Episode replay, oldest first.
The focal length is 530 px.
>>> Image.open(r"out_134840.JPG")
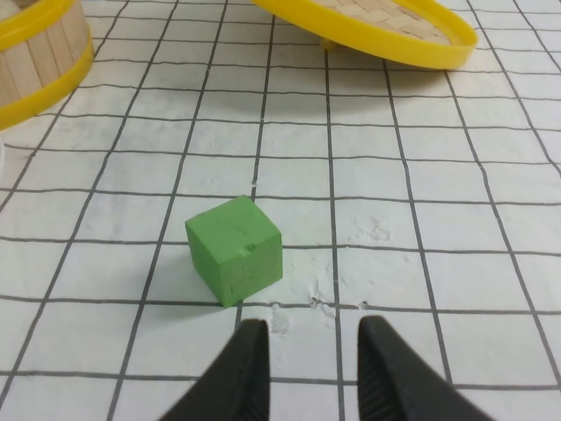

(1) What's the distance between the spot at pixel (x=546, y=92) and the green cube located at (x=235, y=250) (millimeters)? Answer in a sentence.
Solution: Going straight from the spot at pixel (x=546, y=92) to the green cube located at (x=235, y=250) covers 286 mm.
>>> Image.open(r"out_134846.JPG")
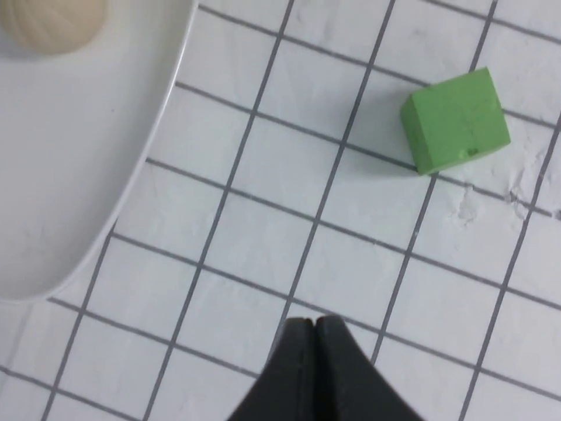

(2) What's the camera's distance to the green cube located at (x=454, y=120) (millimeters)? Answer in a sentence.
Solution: From the lens, the green cube located at (x=454, y=120) is about 223 mm away.
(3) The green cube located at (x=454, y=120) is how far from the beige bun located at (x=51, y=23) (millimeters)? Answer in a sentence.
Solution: A straight line from the beige bun located at (x=51, y=23) to the green cube located at (x=454, y=120) would be 184 mm long.
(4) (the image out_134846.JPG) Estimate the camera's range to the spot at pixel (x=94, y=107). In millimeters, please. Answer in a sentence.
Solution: From where the picture was taken, the spot at pixel (x=94, y=107) is about 266 mm away.
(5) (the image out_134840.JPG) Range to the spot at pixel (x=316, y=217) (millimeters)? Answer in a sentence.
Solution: From where the picture was taken, the spot at pixel (x=316, y=217) is about 291 mm away.
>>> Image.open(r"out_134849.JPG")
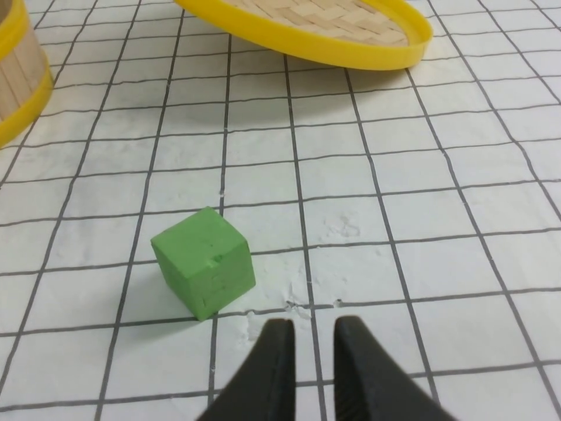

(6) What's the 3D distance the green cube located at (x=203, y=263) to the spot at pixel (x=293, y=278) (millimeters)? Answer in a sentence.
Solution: Measured point to point, the green cube located at (x=203, y=263) and the spot at pixel (x=293, y=278) are 54 mm apart.
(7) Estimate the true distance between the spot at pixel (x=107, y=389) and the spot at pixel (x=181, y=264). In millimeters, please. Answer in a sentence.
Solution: From the spot at pixel (x=107, y=389) to the spot at pixel (x=181, y=264) it is 61 mm.
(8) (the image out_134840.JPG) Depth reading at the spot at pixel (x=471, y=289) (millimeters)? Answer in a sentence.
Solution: The z-distance from the camera to the spot at pixel (x=471, y=289) is 255 mm.
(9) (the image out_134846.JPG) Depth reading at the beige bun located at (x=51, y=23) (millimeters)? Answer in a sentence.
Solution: The z-distance from the camera to the beige bun located at (x=51, y=23) is 242 mm.
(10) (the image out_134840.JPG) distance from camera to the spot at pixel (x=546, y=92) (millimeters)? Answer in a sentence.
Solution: Measured from the camera, the spot at pixel (x=546, y=92) is 389 mm away.
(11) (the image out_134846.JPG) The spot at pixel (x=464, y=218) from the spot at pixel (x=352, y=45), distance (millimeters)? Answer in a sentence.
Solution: The segment joining the spot at pixel (x=464, y=218) and the spot at pixel (x=352, y=45) has a length of 101 mm.
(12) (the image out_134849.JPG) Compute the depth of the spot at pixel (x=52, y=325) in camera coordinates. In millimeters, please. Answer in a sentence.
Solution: Seen from the camera, the spot at pixel (x=52, y=325) lies at a depth of 252 mm.
